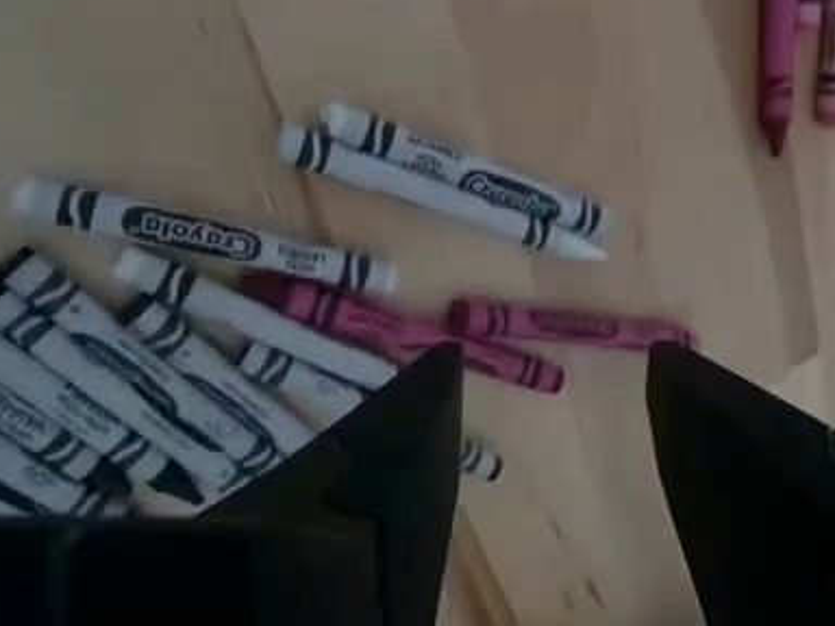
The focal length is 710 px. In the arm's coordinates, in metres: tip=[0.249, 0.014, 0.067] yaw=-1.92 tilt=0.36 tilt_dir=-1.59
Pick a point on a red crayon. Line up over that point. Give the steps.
Red crayon: pixel (479, 318)
Going straight down, the gripper lands at: (432, 240)
Error right in the image ≈ 0.012 m
Error up in the image ≈ -0.022 m
Image right, in the arm's axes = (cos(yaw), sin(yaw)) = (cos(-1.92), sin(-1.92)) = (-0.342, -0.940)
Image up, in the arm's axes = (-sin(yaw), cos(yaw)) = (0.940, -0.342)
Move = error right × image right + error up × image up = 0.012 × (-0.342, -0.940) + (-0.022) × (0.940, -0.342) = (-0.025, -0.004) m
New position = tip + move = (0.249, 0.014) + (-0.025, -0.004) = (0.224, 0.010) m
Length of the move = √((-0.025)² + (-0.004)²) = 0.025 m
Lined up before moving (within 0.02 m)? 0.025 ≥ 0.02, so no
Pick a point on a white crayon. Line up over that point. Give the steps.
White crayon: pixel (368, 133)
Going straight down, the gripper lands at: (432, 240)
Error right in the image ≈ -0.016 m
Error up in the image ≈ 0.028 m
Image right, in the arm's axes = (cos(yaw), sin(yaw)) = (cos(-1.92), sin(-1.92)) = (-0.342, -0.940)
Image up, in the arm's axes = (-sin(yaw), cos(yaw)) = (0.940, -0.342)
Move = error right × image right + error up × image up = -0.016 × (-0.342, -0.940) + 0.028 × (0.940, -0.342) = (0.032, 0.005) m
New position = tip + move = (0.249, 0.014) + (0.032, 0.005) = (0.281, 0.019) m
Length of the move = √(0.032² + 0.005²) = 0.032 m
Lined up before moving (within 0.02 m)? 0.032 ≥ 0.02, so no
